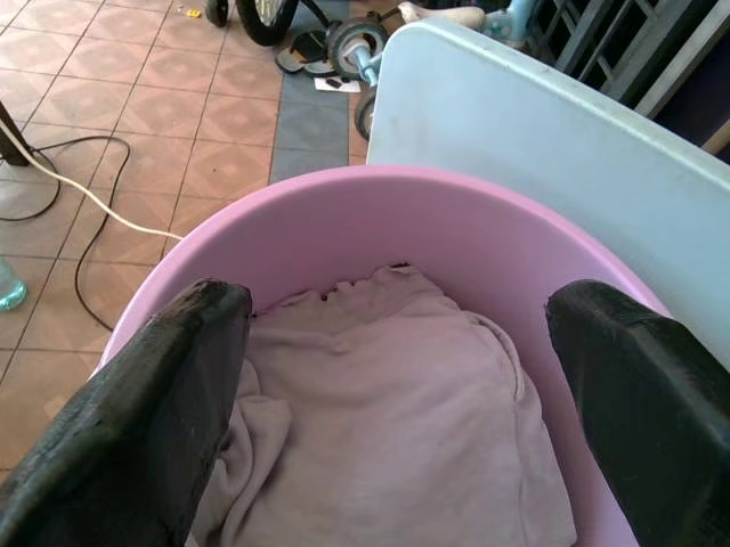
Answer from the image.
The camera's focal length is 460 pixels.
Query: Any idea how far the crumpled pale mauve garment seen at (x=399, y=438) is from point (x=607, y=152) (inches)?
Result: 9.0 inches
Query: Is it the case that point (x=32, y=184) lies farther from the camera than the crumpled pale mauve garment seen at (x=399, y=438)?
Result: yep
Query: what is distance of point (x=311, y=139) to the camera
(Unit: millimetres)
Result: 1171 millimetres
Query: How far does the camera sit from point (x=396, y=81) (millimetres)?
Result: 378 millimetres
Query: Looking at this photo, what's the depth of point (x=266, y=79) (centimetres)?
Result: 128.1 centimetres
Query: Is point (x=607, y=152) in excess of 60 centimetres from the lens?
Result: nope
